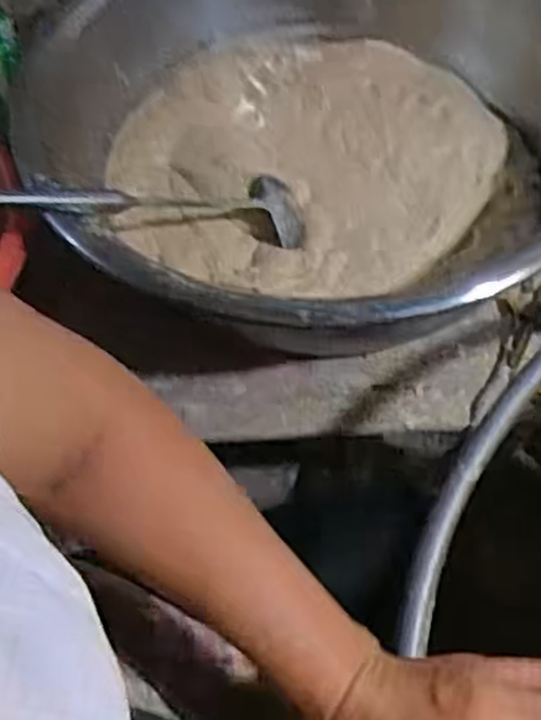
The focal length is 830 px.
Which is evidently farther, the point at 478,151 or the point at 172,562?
the point at 478,151

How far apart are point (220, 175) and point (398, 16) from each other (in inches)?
14.31

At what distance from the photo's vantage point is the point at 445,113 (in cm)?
94.8

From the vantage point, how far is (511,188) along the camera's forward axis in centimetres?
88.5

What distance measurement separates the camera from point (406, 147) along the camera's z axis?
0.958m

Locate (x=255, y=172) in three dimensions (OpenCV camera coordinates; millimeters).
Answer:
(-15, -198, 887)

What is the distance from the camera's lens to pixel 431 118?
959mm

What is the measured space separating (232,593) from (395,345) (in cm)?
47.3

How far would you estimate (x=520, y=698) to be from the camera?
0.419m

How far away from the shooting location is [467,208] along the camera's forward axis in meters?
0.893

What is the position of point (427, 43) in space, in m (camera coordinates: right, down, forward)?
(0.203, -0.406, 1.070)

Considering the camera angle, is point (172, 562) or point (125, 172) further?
point (125, 172)

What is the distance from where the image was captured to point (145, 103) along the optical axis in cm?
100.0

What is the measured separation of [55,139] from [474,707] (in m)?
0.783

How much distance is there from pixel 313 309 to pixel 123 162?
16.71 inches

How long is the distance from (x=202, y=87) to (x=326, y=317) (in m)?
0.469

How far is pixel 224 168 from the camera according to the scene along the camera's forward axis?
0.903 m

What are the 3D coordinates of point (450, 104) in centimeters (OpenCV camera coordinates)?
(21.0, -29.8, 96.8)

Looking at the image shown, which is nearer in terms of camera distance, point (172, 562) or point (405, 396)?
point (172, 562)

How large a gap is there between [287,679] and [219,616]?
4.9cm

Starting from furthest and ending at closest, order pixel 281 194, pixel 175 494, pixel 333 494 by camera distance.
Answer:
1. pixel 281 194
2. pixel 333 494
3. pixel 175 494

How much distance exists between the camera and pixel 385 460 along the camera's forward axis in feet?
2.589

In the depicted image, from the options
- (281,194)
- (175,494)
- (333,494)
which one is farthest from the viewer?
(281,194)
